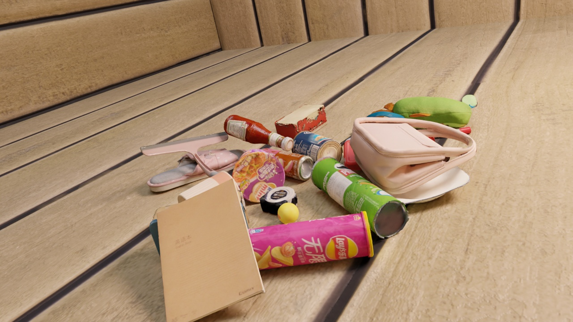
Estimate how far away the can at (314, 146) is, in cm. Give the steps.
Edge pixels: (293, 140), (341, 155)
Real size ~ 12.0 cm
Size in pixels = sqrt((341 - 293)**2 + (155 - 140)**2) = 50 px
Focal length ~ 410 px
Distance from the camera = focal length * real size / size in pixels = 410 * 12.0 / 50 = 98.4 cm
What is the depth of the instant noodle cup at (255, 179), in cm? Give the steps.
Edge pixels: (258, 149), (258, 202)
Real size ~ 11.8 cm
Size in pixels = 202 - 149 = 53 px
Distance from the camera = focal length * real size / size in pixels = 410 * 11.8 / 53 = 91.3 cm
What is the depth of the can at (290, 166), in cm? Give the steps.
Edge pixels: (260, 149), (314, 162)
Real size ~ 13.0 cm
Size in pixels = sqrt((314 - 260)**2 + (162 - 149)**2) = 56 px
Distance from the camera = focal length * real size / size in pixels = 410 * 13.0 / 56 = 95.2 cm
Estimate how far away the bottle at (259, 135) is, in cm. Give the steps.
Edge pixels: (224, 123), (293, 146)
Real size ~ 18.5 cm
Size in pixels = sqrt((293 - 224)**2 + (146 - 123)**2) = 73 px
Distance from the camera = focal length * real size / size in pixels = 410 * 18.5 / 73 = 103.9 cm
